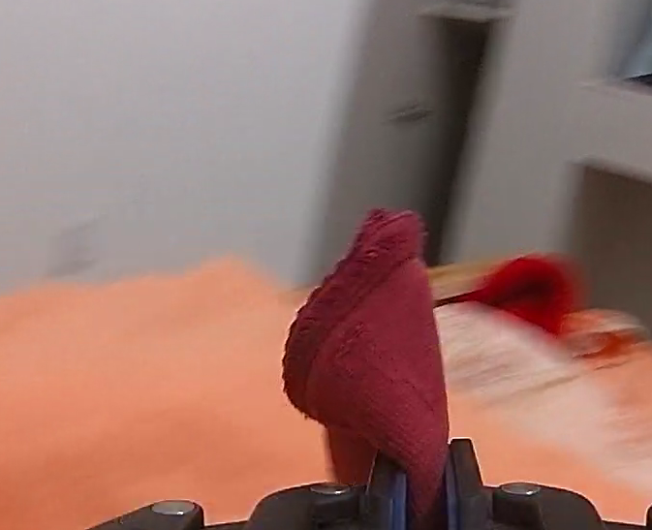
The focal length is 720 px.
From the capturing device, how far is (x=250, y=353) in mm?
478

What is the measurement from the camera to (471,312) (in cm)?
89.8

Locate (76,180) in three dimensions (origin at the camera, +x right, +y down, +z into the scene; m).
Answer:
(-0.499, -0.166, 1.373)

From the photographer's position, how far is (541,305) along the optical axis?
1123 millimetres

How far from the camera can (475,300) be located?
110.9cm

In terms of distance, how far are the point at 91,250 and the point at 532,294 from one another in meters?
0.878

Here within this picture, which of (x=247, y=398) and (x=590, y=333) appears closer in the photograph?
(x=247, y=398)

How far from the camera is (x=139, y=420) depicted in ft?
1.183

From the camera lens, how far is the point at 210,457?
1.221 ft

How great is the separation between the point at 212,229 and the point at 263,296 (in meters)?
1.070

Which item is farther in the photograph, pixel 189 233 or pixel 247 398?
pixel 189 233

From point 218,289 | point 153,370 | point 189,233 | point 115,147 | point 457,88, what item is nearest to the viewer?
point 153,370

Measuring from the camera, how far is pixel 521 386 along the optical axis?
0.762m

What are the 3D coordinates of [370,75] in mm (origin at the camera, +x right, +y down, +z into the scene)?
(111, -504, 1882)

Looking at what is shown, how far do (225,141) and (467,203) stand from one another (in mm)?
679

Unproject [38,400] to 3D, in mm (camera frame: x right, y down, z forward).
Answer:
(-144, 65, 336)

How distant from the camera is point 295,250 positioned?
6.201 feet

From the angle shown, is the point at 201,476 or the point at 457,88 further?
the point at 457,88

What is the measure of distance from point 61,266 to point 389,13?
42.03 inches

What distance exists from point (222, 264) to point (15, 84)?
0.788m

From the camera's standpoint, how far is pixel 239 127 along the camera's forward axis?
1631mm

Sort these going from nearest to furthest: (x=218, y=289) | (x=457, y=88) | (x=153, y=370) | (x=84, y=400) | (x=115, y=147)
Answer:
(x=84, y=400), (x=153, y=370), (x=218, y=289), (x=115, y=147), (x=457, y=88)

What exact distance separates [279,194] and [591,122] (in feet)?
2.594
